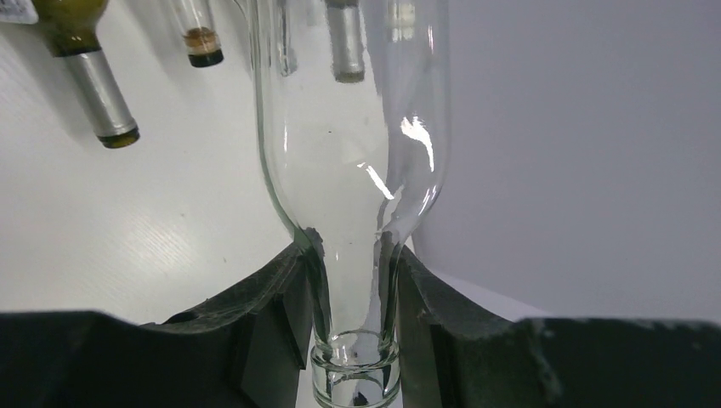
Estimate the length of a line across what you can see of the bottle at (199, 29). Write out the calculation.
Physical size ≈ 2.7 cm
Endpoints: (182, 35), (213, 26)
Apparent size = √((213 − 182)² + (35 − 26)²) = 32 px
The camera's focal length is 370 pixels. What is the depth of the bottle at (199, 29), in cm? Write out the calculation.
Distance = focal length × physical size ÷ apparent size = 370 × 2.7 ÷ 32 = 31.2 cm
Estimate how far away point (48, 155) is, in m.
0.287
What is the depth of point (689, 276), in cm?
63.2
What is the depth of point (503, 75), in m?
0.557
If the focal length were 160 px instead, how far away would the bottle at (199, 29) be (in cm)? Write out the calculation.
Distance = focal length × physical size ÷ apparent size = 160 × 2.7 ÷ 32 = 13.5 cm
